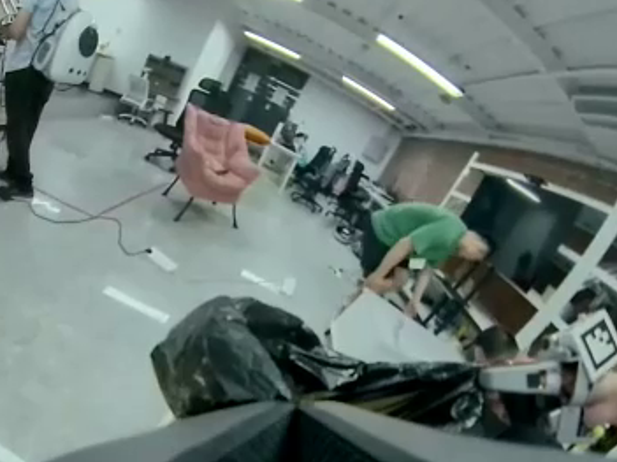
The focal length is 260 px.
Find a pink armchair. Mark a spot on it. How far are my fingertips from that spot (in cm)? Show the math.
Where the fingertips would meet: at (307, 394), depth: about 11.0 cm
Pink armchair: at (217, 148), depth: about 235.9 cm
Ahead = object depth - fingertip depth = 235.9 - 11.0 = 224.9 cm
Right of the fingertips: about -70.2 cm
Down from the fingertips: about -124.3 cm
Straight-line distance = sqrt(ahead^2 + right^2 + down^2) = sqrt(224.9^2 + (-70.2)^2 + (-124.3)^2) = 266.4 cm
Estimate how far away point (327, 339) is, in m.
1.76
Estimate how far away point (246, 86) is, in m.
4.80
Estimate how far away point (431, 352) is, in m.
1.65
